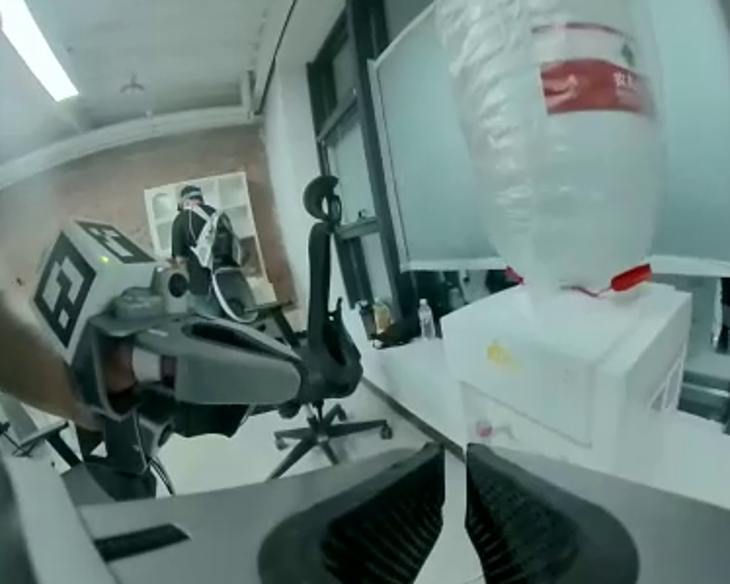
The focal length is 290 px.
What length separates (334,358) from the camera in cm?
115.8

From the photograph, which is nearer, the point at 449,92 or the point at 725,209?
the point at 725,209

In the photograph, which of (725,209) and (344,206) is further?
(344,206)

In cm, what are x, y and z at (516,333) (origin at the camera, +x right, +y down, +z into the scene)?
(16.9, 4.7, 30.0)

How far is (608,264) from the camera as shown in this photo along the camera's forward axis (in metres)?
0.25

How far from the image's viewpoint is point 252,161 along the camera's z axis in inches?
123.50

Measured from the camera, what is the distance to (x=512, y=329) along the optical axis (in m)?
0.31

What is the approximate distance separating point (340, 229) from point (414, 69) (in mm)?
1378

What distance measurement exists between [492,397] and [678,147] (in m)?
0.77

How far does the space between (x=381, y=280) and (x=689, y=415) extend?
77.40 inches

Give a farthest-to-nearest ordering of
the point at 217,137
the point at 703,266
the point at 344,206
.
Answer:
1. the point at 217,137
2. the point at 344,206
3. the point at 703,266

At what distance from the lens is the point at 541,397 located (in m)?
0.27

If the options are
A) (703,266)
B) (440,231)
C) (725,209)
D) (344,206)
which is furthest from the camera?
(344,206)

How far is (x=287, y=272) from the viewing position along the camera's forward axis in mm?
3396

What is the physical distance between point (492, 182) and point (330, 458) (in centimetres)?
140.3

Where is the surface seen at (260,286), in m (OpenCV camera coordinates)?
(-1.038, -0.060, 3.003)

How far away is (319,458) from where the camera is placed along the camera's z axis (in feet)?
4.50

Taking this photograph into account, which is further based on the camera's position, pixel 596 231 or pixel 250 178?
pixel 250 178

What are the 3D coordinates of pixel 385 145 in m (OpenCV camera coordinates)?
(0.084, -0.834, 1.605)

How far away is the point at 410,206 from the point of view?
155.8 cm

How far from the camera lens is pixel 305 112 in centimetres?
233.3

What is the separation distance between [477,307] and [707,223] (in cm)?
66.0

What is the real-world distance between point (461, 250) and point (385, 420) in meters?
0.92
